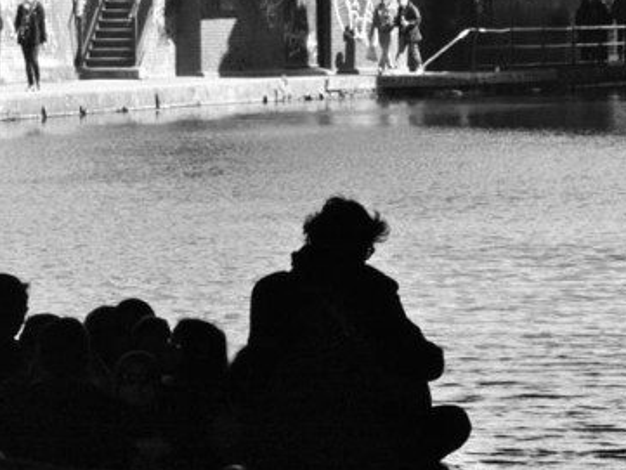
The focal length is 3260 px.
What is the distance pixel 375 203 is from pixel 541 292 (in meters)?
9.57

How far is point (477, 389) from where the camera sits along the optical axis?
51.8ft

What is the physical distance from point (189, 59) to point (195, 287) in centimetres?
5069

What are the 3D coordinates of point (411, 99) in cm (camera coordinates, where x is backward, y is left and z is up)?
(-6420, -194, 265)

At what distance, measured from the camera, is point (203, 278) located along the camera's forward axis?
2193 centimetres

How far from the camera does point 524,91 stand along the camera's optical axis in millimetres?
68566

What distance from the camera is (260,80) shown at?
63361 millimetres

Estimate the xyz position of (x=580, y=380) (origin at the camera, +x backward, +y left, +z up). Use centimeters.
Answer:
(-1608, -132, -72)

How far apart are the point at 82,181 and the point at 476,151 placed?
859 centimetres

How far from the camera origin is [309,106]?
59763 millimetres

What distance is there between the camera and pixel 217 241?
2537cm

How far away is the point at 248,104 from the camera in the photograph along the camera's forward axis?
60.3 meters

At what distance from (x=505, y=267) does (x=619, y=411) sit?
7964 mm

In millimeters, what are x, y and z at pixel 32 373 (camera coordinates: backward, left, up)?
(-12015, 1034, -511)

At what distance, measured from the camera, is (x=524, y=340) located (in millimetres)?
18028

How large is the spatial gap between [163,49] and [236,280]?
161ft

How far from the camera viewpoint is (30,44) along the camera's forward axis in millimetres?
59603

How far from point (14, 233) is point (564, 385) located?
10.7 metres
